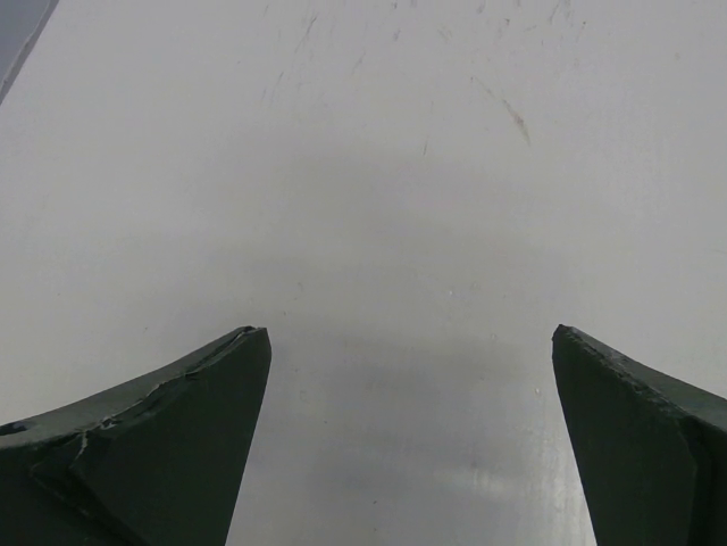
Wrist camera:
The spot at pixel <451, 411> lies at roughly 7.7 in from the camera.
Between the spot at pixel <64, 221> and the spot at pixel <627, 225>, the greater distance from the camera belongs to the spot at pixel <64, 221>.
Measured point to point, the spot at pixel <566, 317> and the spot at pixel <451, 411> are 2.5 in apart.
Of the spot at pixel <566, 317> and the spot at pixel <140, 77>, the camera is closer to the spot at pixel <566, 317>.
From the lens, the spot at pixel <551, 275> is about 8.2 in away.
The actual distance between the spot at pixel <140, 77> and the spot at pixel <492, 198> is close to 8.0 in.
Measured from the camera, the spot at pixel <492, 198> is 8.9 in away.
